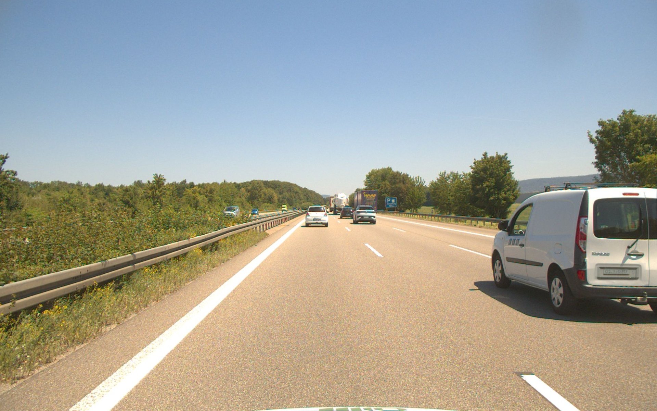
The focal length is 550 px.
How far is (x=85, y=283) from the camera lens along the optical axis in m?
7.36

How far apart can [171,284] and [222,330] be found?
348cm

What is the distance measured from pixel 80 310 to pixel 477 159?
6130cm

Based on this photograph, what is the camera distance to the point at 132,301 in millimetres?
8322

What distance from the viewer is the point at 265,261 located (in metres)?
15.4

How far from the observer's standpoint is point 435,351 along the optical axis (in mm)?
5846

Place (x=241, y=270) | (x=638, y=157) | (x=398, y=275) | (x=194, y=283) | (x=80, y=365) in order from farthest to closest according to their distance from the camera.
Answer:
1. (x=638, y=157)
2. (x=241, y=270)
3. (x=398, y=275)
4. (x=194, y=283)
5. (x=80, y=365)

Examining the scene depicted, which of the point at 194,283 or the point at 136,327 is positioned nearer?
the point at 136,327

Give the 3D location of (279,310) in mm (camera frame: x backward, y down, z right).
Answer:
(-8113, 1516, -805)

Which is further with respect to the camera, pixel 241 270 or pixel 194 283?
pixel 241 270

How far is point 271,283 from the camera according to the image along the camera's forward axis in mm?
11253

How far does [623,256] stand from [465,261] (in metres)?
9.33

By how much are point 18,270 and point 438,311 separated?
17.9 ft

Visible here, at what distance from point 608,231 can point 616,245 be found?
0.91 feet

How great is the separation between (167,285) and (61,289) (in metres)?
3.28

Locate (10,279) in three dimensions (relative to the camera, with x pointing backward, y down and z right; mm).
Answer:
(-5549, 739, -3244)

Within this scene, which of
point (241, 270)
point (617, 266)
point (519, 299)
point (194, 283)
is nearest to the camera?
point (617, 266)

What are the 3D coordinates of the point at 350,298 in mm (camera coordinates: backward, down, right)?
(-9239, 1538, 276)

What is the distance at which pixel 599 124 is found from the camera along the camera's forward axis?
34.3 m

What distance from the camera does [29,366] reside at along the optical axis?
5.14 metres

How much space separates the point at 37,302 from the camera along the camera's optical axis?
6154 millimetres

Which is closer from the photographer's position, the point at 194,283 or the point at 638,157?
the point at 194,283

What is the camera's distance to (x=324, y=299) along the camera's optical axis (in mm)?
9262
